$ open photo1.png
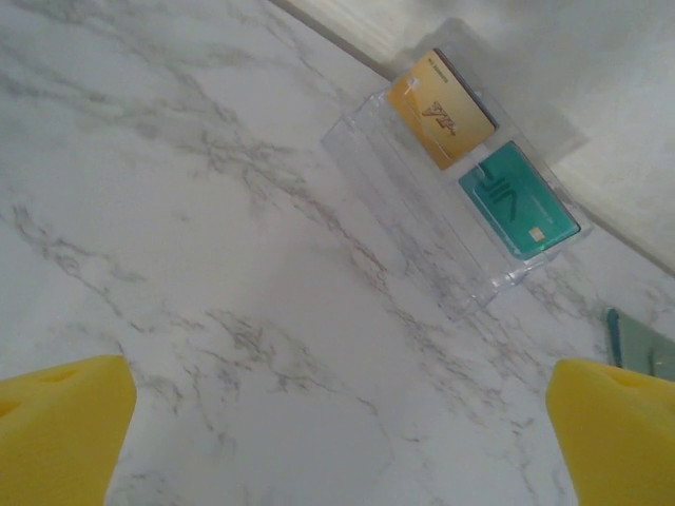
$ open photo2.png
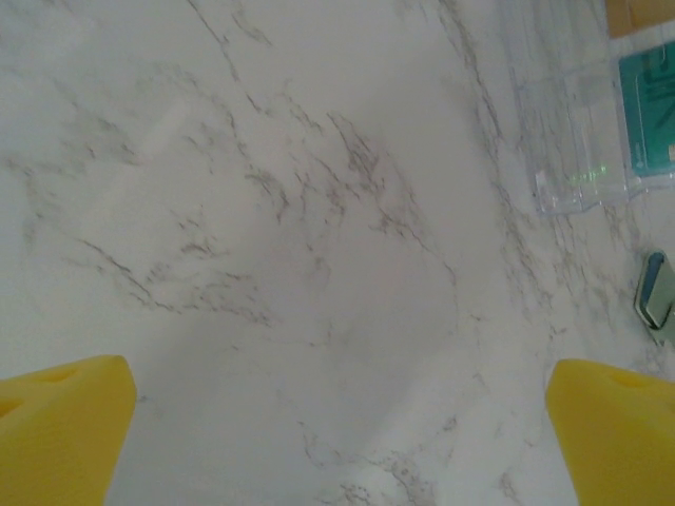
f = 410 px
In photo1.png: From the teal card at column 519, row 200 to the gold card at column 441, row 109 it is 9.9 cm.
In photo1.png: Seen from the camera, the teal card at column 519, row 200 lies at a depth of 33.7 cm.
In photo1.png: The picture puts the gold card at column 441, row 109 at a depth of 34.3 cm.
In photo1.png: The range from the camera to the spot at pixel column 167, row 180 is 28.1 cm.
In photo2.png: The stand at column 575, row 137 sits 35.1 cm from the camera.
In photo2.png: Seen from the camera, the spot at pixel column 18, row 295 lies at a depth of 13.4 cm.
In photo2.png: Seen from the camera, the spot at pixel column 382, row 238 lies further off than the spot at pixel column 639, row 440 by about 16.0 cm.
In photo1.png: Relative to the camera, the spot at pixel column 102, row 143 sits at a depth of 27.0 cm.
